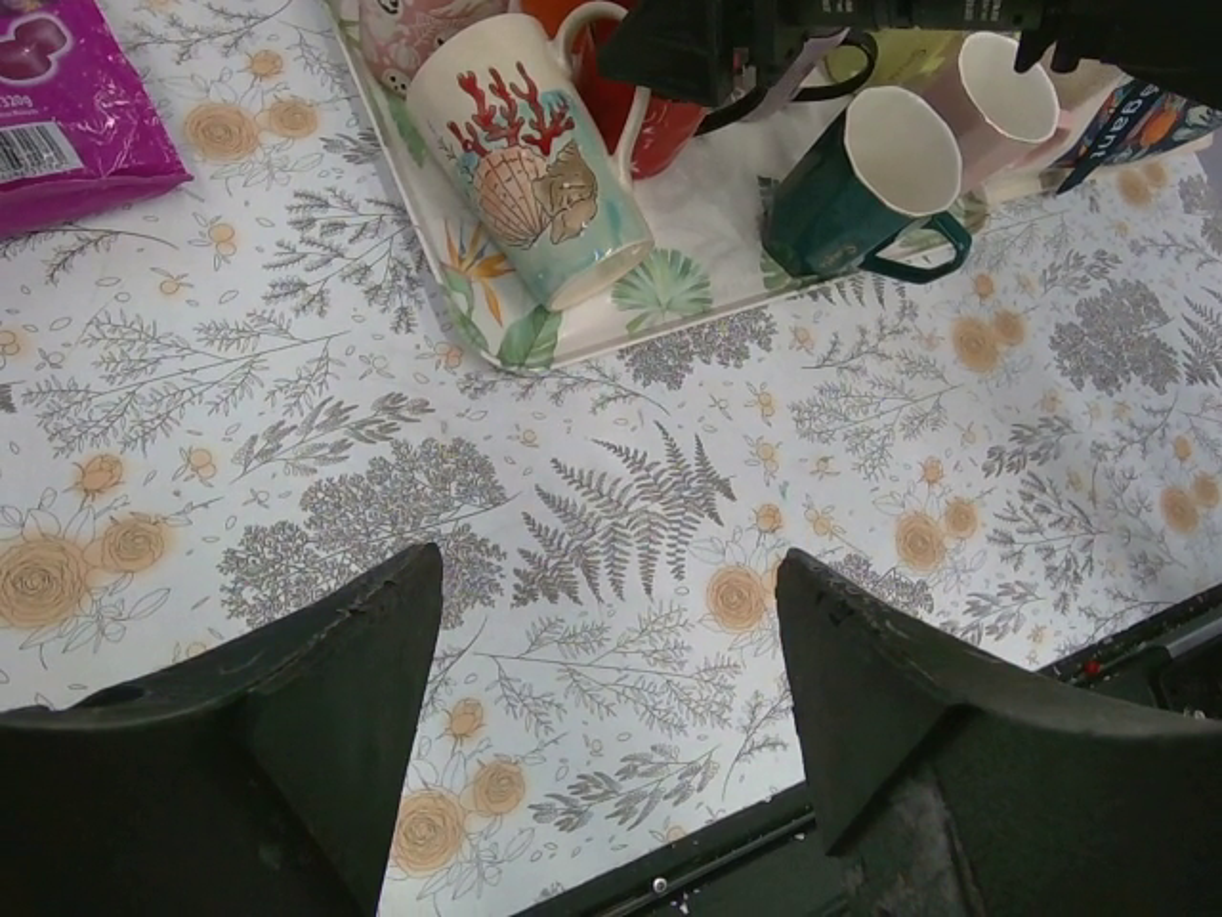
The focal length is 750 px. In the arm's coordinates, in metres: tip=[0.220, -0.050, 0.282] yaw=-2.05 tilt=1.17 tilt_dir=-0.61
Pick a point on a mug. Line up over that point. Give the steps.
Mug: pixel (863, 195)
Going straight down, the gripper lands at: (455, 638)
Error right in the image: about 0.198 m
Error up in the image: about 0.245 m
Image right, in the arm's axes = (cos(yaw), sin(yaw)) = (cos(-2.05), sin(-2.05)) = (-0.461, -0.887)
Image up, in the arm's axes = (-sin(yaw), cos(yaw)) = (0.887, -0.461)
Move = error right * image right + error up * image up = 0.198 * (-0.461, -0.887) + 0.245 * (0.887, -0.461) = (0.126, -0.289) m
Target = tip + move = (0.220, -0.050) + (0.126, -0.289) = (0.346, -0.339) m
Length of the move = sqrt(0.126^2 + (-0.289)^2) = 0.315 m
Already lined up (within 0.02 m)? 0.315 >= 0.02, so no
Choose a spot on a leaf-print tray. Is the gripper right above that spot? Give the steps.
Leaf-print tray: pixel (707, 272)
Going straight down, the gripper lands at: (455, 638)
Error right in the image: about 0.149 m
Error up in the image: about 0.245 m
Image right, in the arm's axes = (cos(yaw), sin(yaw)) = (cos(-2.05), sin(-2.05)) = (-0.461, -0.887)
Image up, in the arm's axes = (-sin(yaw), cos(yaw)) = (0.887, -0.461)
Move = error right * image right + error up * image up = 0.149 * (-0.461, -0.887) + 0.245 * (0.887, -0.461) = (0.149, -0.245) m
Target = tip + move = (0.220, -0.050) + (0.149, -0.245) = (0.369, -0.295) m
Length of the move = sqrt(0.149^2 + (-0.245)^2) = 0.287 m
Lined up (within 0.02 m)? 0.287 >= 0.02, so no
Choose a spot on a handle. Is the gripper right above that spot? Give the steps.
Handle: pixel (566, 65)
Going straight down, the gripper lands at: (455, 638)
Error right in the image: about 0.027 m
Error up in the image: about 0.305 m
Image right, in the arm's axes = (cos(yaw), sin(yaw)) = (cos(-2.05), sin(-2.05)) = (-0.461, -0.887)
Image up, in the arm's axes = (-sin(yaw), cos(yaw)) = (0.887, -0.461)
Move = error right * image right + error up * image up = 0.027 * (-0.461, -0.887) + 0.305 * (0.887, -0.461) = (0.258, -0.165) m
Target = tip + move = (0.220, -0.050) + (0.258, -0.165) = (0.478, -0.215) m
Length of the move = sqrt(0.258^2 + (-0.165)^2) = 0.306 m
Lined up (within 0.02 m)? 0.306 >= 0.02, so no
